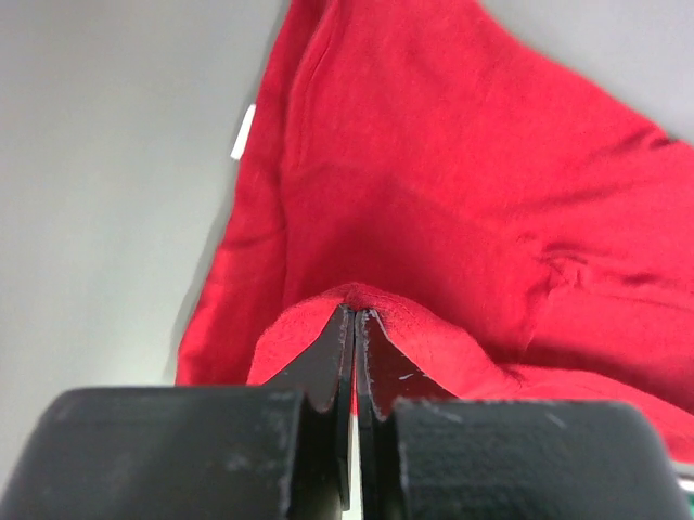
The spot at (311,254) closer than the spot at (107,127)? Answer: No
Need to know the nearer one: the spot at (467,146) or the spot at (73,224). Answer: The spot at (73,224)
What is the depth value of the spot at (419,95) (millimetres)? Answer: Roughly 232 millimetres
How far is the spot at (446,257) located from the spot at (115,243) (millimetres)? Answer: Roughly 195 millimetres
Camera-to-spot at (446,257) range (millimetres)? Answer: Roughly 277 millimetres
Checking: how far is the spot at (115,243) from my camera right now (millimetres)? Answer: Roughly 226 millimetres
